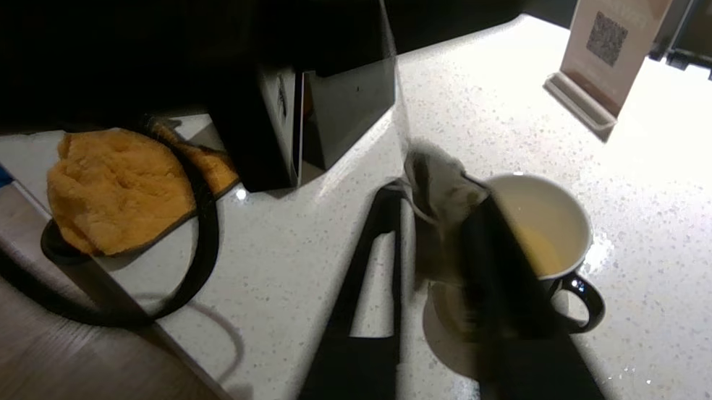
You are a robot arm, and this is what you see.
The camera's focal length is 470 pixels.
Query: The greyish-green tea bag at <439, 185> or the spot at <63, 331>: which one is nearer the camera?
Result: The greyish-green tea bag at <439, 185>
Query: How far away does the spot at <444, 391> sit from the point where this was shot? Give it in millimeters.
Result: 337 mm
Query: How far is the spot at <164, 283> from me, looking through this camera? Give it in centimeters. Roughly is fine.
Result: 42 cm
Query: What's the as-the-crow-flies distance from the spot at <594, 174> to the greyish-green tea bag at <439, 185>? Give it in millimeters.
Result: 411 mm
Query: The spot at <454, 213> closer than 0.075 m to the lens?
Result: No
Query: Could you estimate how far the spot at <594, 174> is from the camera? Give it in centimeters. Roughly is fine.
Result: 45 cm
